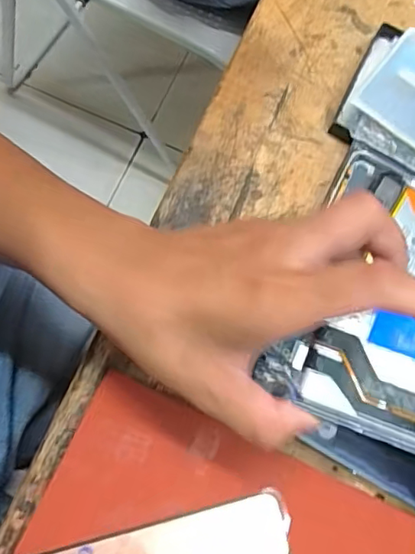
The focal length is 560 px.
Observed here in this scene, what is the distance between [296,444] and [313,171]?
0.587 feet

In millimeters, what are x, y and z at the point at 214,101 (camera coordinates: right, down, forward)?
(5, -126, 389)

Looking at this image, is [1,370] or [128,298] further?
[1,370]

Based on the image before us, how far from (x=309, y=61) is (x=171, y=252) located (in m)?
0.230

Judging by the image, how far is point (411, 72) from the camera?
38.3 cm

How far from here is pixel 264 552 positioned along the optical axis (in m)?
0.319

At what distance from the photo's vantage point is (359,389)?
27.9cm

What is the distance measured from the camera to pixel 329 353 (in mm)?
277

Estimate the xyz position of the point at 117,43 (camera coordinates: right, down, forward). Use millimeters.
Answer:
(-180, -466, 1073)

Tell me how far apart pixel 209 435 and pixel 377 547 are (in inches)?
4.45

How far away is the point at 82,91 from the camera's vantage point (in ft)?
3.635

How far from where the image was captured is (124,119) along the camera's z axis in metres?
1.110

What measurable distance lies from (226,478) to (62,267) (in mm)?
152

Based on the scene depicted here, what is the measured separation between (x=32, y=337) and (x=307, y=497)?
276 millimetres

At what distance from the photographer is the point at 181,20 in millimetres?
742

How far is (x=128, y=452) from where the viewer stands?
0.324 m

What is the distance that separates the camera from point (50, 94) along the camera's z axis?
1.122 m

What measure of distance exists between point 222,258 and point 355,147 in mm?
176

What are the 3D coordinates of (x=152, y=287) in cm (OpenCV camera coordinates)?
(-2.5, 0.4, 25.4)
